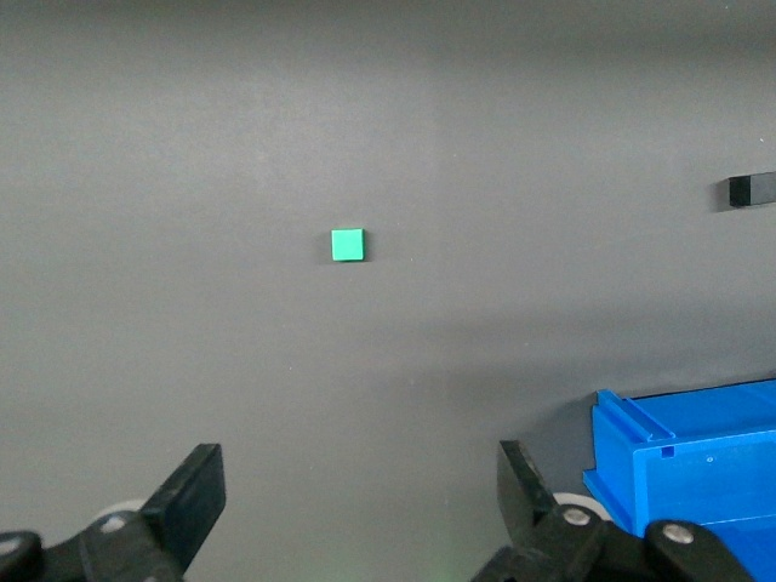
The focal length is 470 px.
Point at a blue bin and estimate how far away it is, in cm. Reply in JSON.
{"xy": [663, 445], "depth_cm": 47.8}
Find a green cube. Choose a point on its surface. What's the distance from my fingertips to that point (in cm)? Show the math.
Where the fingertips would meet: at (362, 473), depth ~ 16.4 cm
Green cube: at (346, 241), depth ~ 55.6 cm
Ahead = object depth - fingertip depth = 55.6 - 16.4 = 39.2 cm
Right of the fingertips ~ -4.4 cm
Down from the fingertips ~ -12.6 cm
Straight-line distance = sqrt(ahead**2 + right**2 + down**2) = sqrt(39.2**2 + (-4.4)**2 + (-12.6)**2) = 41.4 cm
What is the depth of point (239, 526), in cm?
65.2
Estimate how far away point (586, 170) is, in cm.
57.0
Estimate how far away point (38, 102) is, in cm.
55.0
